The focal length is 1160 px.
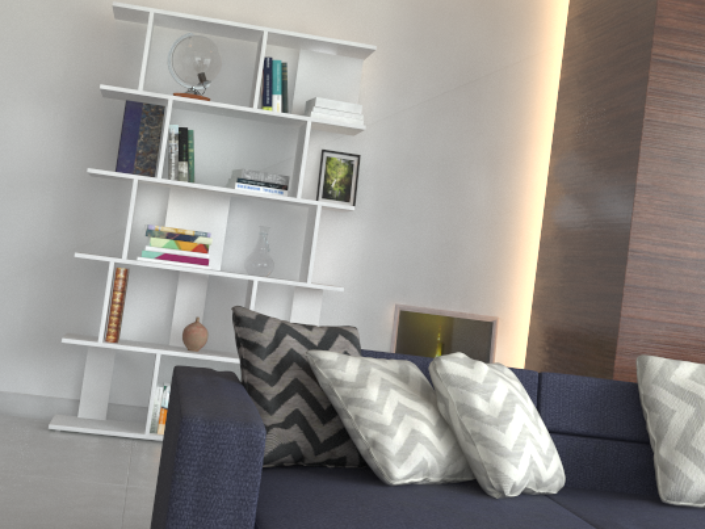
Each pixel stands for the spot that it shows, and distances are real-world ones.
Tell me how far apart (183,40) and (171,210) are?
77 centimetres

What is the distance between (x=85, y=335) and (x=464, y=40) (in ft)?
7.25

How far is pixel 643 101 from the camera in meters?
4.39

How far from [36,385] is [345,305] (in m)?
1.42

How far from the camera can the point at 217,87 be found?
5261mm

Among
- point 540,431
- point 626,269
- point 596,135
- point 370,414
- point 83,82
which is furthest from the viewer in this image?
point 83,82

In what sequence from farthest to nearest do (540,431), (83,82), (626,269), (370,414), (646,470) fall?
1. (83,82)
2. (626,269)
3. (646,470)
4. (540,431)
5. (370,414)

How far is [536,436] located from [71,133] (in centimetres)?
293

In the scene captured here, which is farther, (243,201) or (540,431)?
(243,201)

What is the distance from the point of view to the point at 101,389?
5.17 metres

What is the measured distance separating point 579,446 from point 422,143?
2407mm

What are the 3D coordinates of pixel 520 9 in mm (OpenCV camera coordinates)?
(807, -1222, 5492)

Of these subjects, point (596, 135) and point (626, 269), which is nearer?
point (626, 269)

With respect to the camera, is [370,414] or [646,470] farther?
[646,470]

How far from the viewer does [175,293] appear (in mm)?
5247

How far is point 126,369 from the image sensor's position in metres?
5.22

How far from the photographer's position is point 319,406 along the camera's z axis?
9.80 feet

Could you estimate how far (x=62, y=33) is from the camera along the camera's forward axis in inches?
202

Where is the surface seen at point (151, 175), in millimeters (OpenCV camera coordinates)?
(-864, -386, 4989)

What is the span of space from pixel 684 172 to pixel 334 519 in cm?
253

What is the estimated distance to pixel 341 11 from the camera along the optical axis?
5.35 meters

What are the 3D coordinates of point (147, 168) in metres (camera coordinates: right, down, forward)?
(-0.88, -0.41, 4.99)

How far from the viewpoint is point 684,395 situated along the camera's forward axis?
10.6 ft
